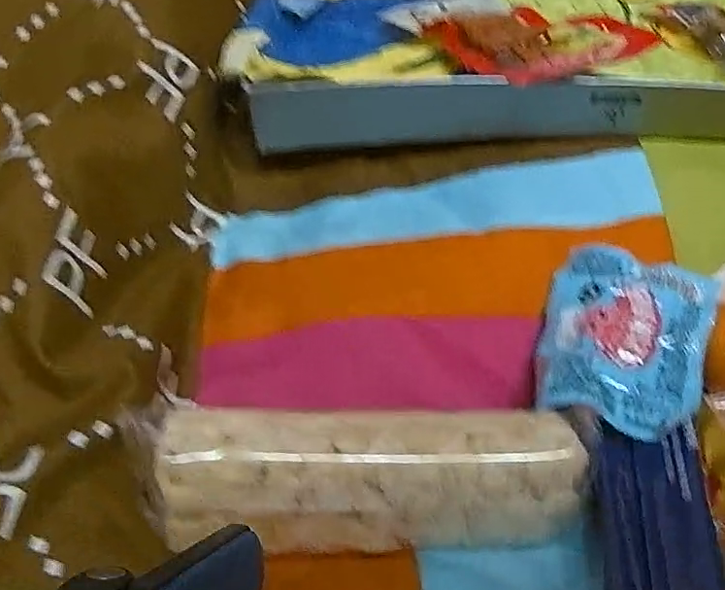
How far apart are the surface at [128, 504] and the surface at [398, 156] in real space, point to point (centimeters)?
Answer: ~20.6 centimeters
Depth reading at the surface at [128, 504] (centimeters)?
Answer: ~20.9 centimeters
Looking at this photo, would you say the surface at [340, 167] is nearer to the camera than the surface at [561, 365]? True or false?
Answer: False
